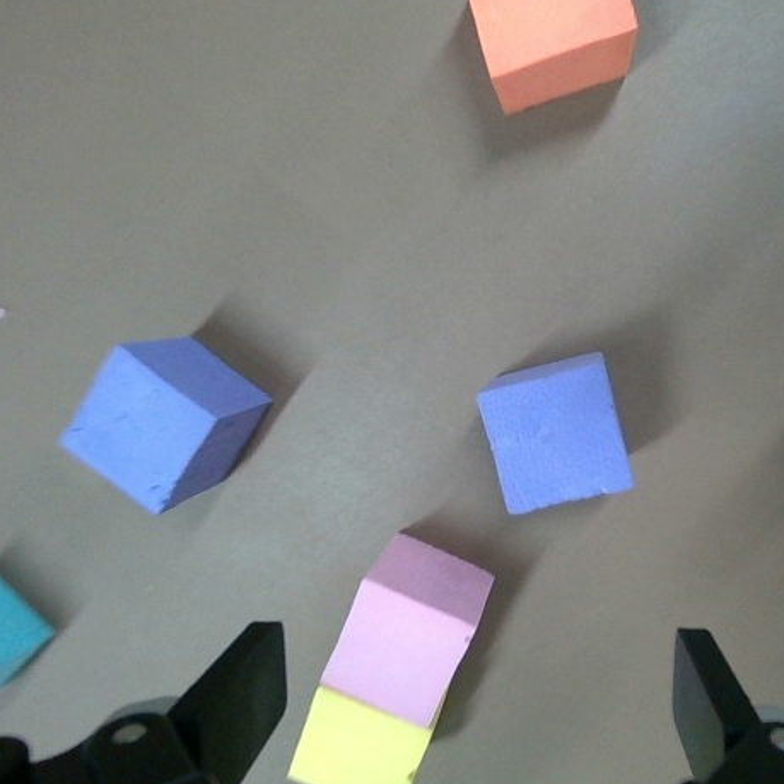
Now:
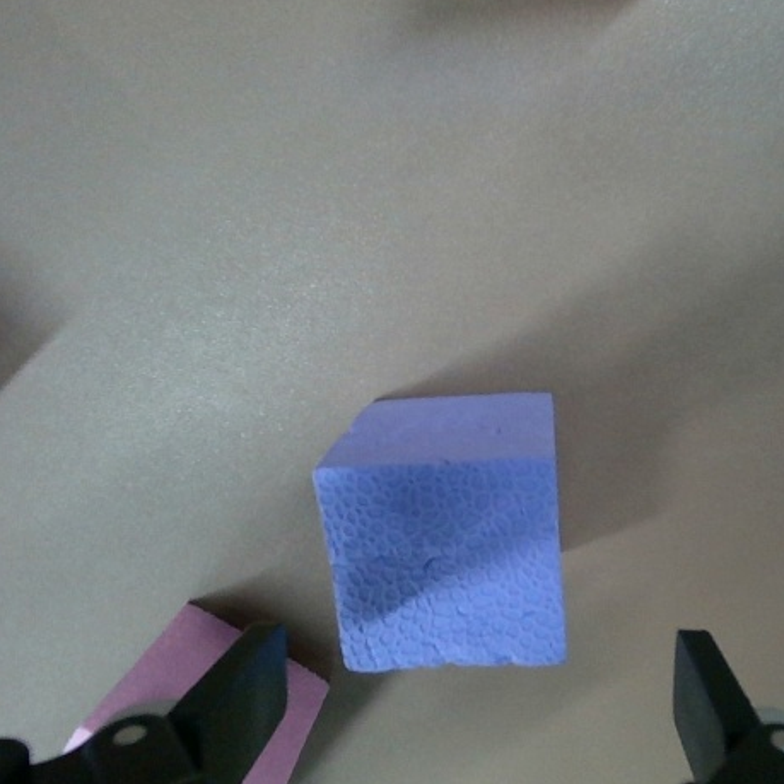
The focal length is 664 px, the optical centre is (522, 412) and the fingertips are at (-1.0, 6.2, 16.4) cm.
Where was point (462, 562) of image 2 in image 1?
[563, 434]
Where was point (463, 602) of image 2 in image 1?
[568, 457]
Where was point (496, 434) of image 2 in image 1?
[571, 364]
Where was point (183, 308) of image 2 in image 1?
[378, 344]
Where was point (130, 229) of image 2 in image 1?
[345, 305]
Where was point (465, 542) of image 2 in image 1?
[563, 421]
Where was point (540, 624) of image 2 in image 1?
[614, 464]
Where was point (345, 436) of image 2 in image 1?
[489, 384]
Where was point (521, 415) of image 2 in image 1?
[585, 358]
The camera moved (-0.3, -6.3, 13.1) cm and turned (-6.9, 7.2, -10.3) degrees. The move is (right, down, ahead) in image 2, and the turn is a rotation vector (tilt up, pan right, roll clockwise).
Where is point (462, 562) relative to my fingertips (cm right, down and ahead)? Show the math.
Match in image 1: (563, 434)
Lens distortion: small
With the camera's turn undone = (563, 434) rotated by (6.9, -7.2, 10.3) degrees = (482, 354)
Shift in y = 354 - 562 = -208 px
Pixels from centre = 354 - 412 = -58 px
Depth = (focal length × move down - pixels from centre × move ahead) / shift = (664 × (-6.3) - (-58) × 13.1) / (-208) = (-4183.2 - (-759.8)) / (-208) = -3423.4 / (-208) = 16.5 cm
Right of the camera = (x - centre x) × depth / focal length = (462 - 522) × 16.5 / 664 = -1.5 cm
Down from the camera = (y - centre y) × depth / focal length = (562 - 412) × 16.5 / 664 = 3.7 cm
From the fingertips = (right, down, depth) - fingertips = (-1.5, 3.7, 16.5) - (-1.0, 6.2, 16.4) = (-0.5, -2.5, 0.1) cm
Would closing now pinch that exact spot? no
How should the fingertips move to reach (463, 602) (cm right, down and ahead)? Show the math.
Match in image 1: (568, 457)
Lens distortion: small
With the camera's turn undone = (568, 457) rotated by (6.9, -7.2, 10.3) degrees = (483, 377)
Shift in y = 377 - 602 = -225 px
Pixels from centre = 377 - 412 = -35 px
Depth = (focal length × move down - pixels from centre × move ahead) / shift = (664 × (-6.3) - (-35) × 13.1) / (-225) = (-4183.2 - (-458.5)) / (-225) = -3724.7 / (-225) = 16.6 cm
Right of the camera = (x - centre x) × depth / focal length = (463 - 522) × 16.6 / 664 = -1.5 cm
Down from the camera = (y - centre y) × depth / focal length = (602 - 412) × 16.6 / 664 = 4.8 cm
From the fingertips = (right, down, depth) - fingertips = (-1.5, 4.8, 16.6) - (-1.0, 6.2, 16.4) = (-0.5, -1.4, 0.2) cm
Would closing now pinch that exact spot? maybe
